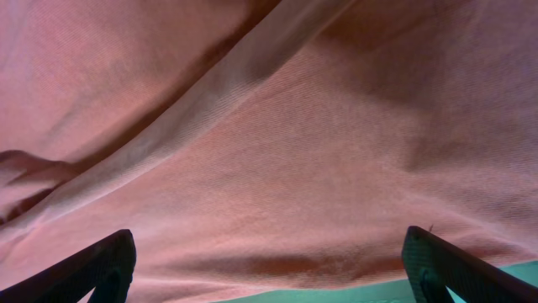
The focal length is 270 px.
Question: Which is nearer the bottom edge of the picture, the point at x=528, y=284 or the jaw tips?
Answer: The point at x=528, y=284.

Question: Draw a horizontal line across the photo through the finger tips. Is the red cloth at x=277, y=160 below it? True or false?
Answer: False.

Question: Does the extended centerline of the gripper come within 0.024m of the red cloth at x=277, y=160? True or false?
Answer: True.

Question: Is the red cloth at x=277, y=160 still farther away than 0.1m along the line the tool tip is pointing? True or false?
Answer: False.

